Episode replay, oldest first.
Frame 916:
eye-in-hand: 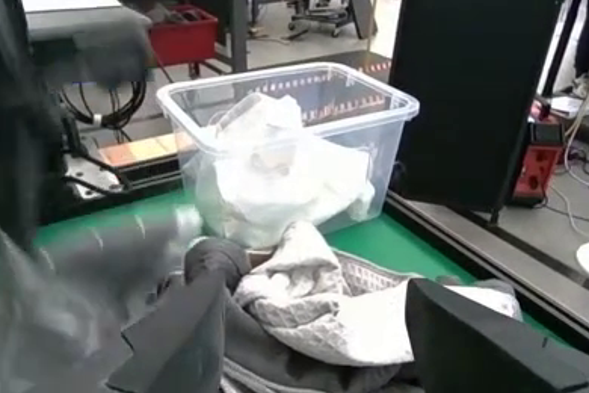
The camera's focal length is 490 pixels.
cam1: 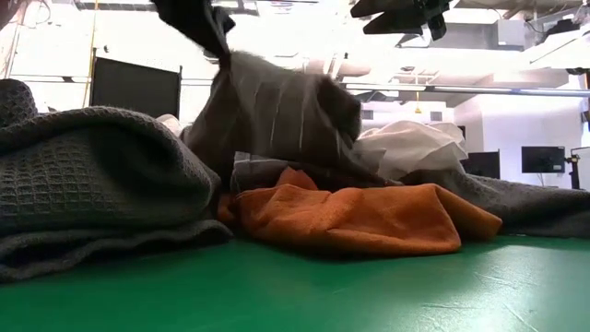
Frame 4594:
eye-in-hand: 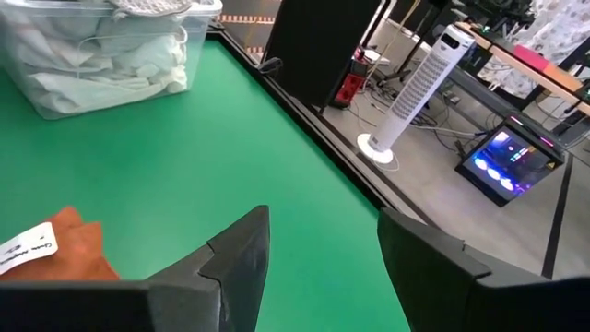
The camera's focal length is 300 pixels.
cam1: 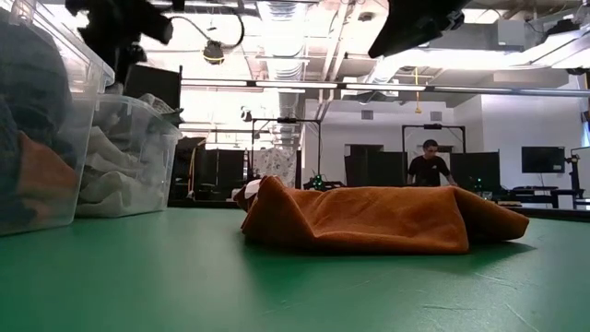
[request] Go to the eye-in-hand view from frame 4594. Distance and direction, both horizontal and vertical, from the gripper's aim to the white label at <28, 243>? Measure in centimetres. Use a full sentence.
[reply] The sideways and vertical offset from the gripper's axis to the white label at <28, 243> is 22.4 cm to the left and 8.2 cm down.
